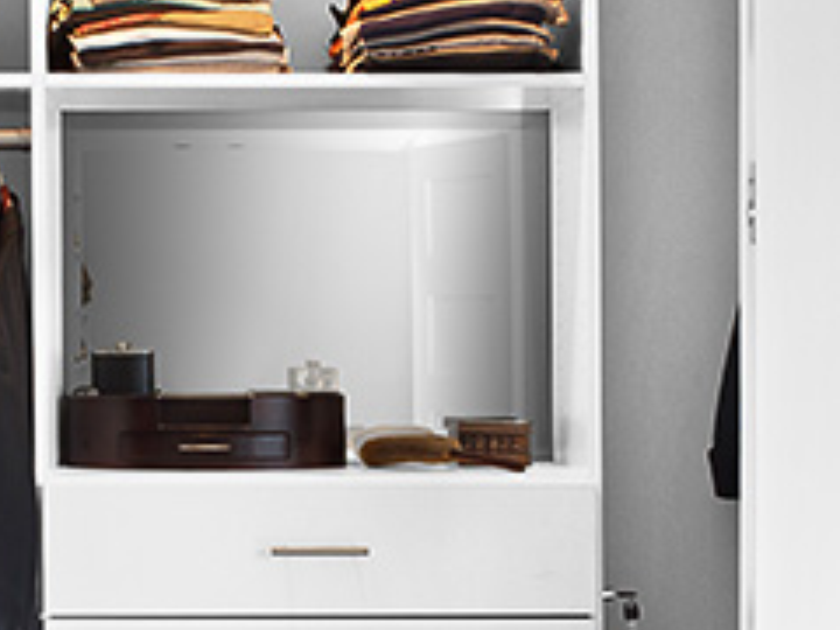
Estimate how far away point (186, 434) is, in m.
2.623
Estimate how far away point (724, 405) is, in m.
2.789
